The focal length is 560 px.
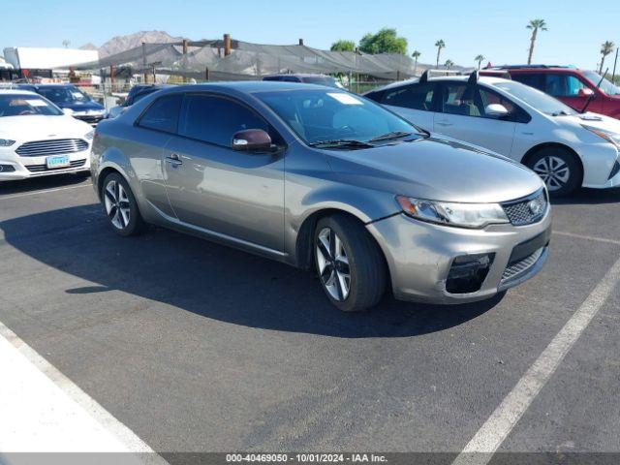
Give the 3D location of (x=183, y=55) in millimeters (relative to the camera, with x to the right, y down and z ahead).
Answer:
(-4749, -6641, 20984)

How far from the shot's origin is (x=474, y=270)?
3479 millimetres

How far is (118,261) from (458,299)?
3147 millimetres

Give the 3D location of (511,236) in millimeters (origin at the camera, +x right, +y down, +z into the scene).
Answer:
(1291, 28, 3570)

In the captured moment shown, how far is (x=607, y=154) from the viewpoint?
6.90 metres

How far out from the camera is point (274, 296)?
4.27m

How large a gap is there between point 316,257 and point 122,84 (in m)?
24.4

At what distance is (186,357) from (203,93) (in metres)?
2.55

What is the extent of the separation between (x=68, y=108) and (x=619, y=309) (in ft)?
51.4

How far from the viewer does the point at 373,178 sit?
3.68 metres

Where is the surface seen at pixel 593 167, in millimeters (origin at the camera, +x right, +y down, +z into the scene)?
(3541, -817, 6980)

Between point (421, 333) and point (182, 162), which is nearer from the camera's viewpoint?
point (421, 333)

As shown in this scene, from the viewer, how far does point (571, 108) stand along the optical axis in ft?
26.2

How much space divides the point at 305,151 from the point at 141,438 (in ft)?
7.33

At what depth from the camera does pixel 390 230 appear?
3520 mm

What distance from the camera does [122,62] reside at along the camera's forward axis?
25.0 m

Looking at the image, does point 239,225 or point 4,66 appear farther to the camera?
point 4,66

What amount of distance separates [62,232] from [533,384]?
16.6 feet

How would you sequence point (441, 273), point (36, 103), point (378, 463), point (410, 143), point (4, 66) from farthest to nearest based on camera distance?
point (4, 66) > point (36, 103) > point (410, 143) > point (441, 273) > point (378, 463)

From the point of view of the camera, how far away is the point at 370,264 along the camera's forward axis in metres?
3.64

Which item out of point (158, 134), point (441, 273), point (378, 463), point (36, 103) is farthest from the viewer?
point (36, 103)

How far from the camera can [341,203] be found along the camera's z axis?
371 centimetres
